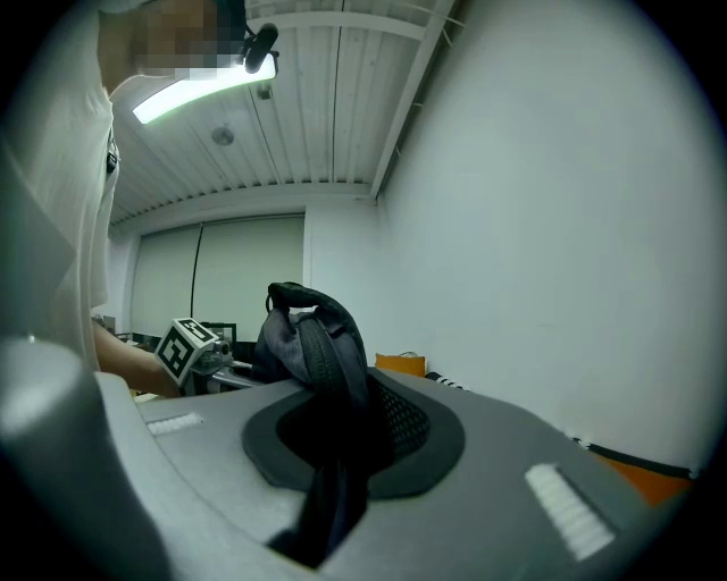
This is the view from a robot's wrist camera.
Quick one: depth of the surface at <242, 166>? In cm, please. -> I'd estimate 186.2 cm.
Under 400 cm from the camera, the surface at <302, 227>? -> yes
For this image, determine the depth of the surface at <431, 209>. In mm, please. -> The surface at <431, 209> sits about 1292 mm away.
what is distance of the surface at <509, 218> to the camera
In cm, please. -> Roughly 61.7 cm from the viewpoint.
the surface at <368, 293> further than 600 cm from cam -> no
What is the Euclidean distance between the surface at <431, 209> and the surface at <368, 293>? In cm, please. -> Looks like 145.7 cm.
